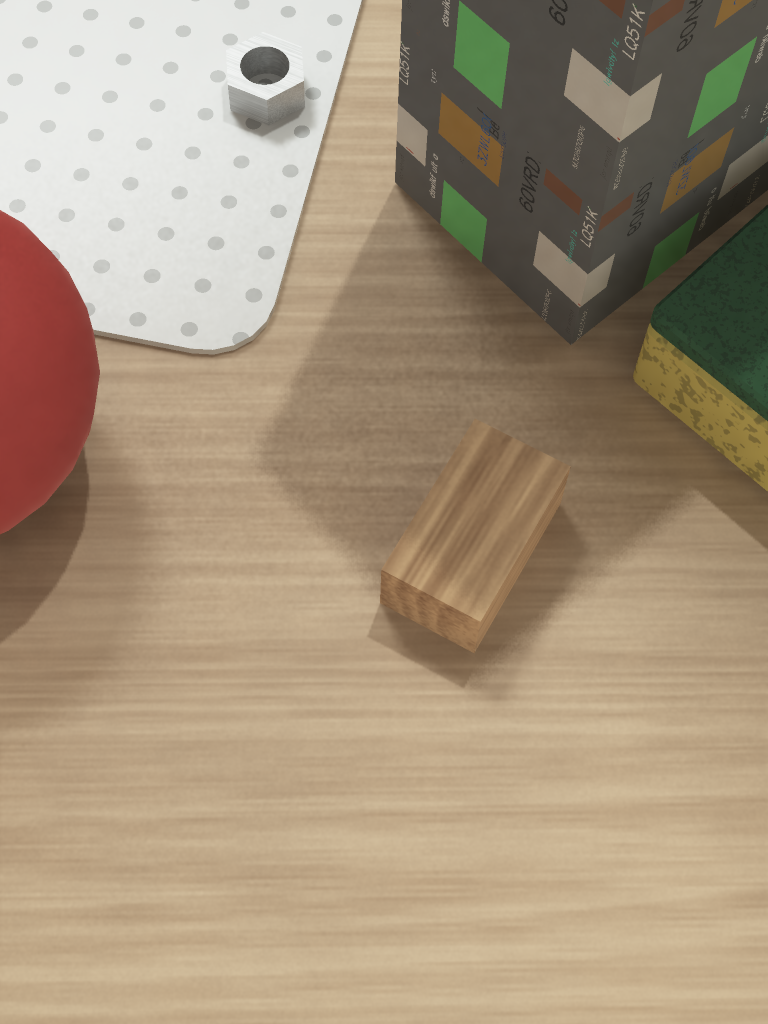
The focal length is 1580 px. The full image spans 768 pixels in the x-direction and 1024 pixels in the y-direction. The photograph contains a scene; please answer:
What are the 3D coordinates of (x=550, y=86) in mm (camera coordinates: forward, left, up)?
(318, -34, 86)

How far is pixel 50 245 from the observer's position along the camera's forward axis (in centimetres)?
38.8

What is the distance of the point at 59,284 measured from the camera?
1.058 ft

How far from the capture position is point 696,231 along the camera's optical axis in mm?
385

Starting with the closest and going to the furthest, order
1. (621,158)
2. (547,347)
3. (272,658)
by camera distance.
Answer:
1. (621,158)
2. (272,658)
3. (547,347)

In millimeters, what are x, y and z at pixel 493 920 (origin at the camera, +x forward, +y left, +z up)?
(321, -22, -83)

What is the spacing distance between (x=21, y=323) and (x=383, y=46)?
0.518 ft

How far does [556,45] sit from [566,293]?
71mm

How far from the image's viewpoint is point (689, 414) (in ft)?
1.199

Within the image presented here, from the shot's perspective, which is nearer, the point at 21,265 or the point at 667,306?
the point at 21,265

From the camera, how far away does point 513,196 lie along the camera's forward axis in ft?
1.171

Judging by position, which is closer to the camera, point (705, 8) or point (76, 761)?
point (705, 8)

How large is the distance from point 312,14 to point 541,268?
108mm

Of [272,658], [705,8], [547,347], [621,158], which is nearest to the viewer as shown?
[705,8]

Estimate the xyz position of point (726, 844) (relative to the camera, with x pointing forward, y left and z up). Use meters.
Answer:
(0.329, -0.071, -0.069)

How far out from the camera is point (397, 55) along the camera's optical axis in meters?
0.418

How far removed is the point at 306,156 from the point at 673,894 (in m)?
0.202

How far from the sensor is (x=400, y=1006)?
314 millimetres

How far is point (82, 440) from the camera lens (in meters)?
0.334

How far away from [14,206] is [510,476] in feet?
0.479

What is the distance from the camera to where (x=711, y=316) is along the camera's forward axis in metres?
0.348

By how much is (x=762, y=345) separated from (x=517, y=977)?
14.4 centimetres
